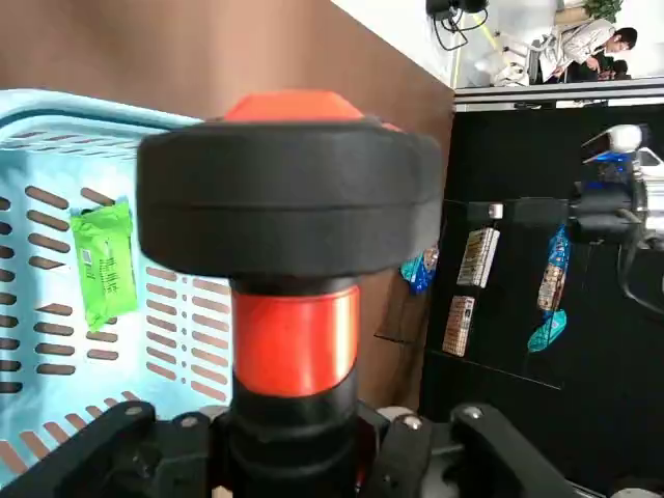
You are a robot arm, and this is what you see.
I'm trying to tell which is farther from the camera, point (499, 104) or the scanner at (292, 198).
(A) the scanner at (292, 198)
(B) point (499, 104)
(B) point (499, 104)
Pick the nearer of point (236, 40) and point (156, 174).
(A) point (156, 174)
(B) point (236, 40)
(A) point (156, 174)
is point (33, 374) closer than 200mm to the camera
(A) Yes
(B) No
(B) No
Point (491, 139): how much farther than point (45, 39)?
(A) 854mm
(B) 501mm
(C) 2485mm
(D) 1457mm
(A) 854mm
